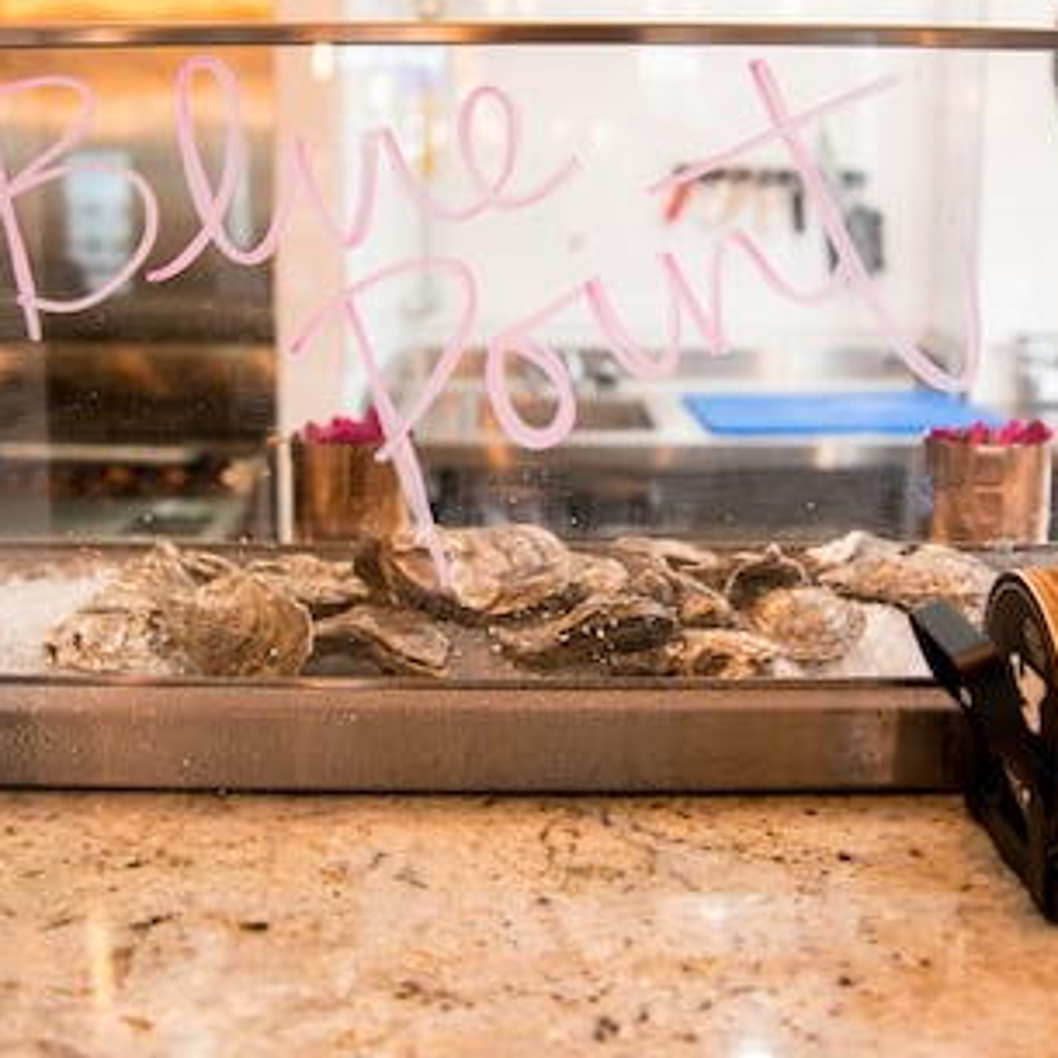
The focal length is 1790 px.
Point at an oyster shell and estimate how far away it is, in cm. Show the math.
Position in the image: (185, 622)
Edges: (53, 629), (310, 622)
Size in the image = sqrt((310 - 53)**2 + (629 - 622)**2) = 257 px
Real size ~ 10.6 cm
Distance from the camera = focal length * real size / size in the image = 1790 * 10.6 / 257 = 73.8 cm
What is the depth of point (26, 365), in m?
0.724
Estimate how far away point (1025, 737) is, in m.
0.624
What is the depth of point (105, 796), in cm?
70.2
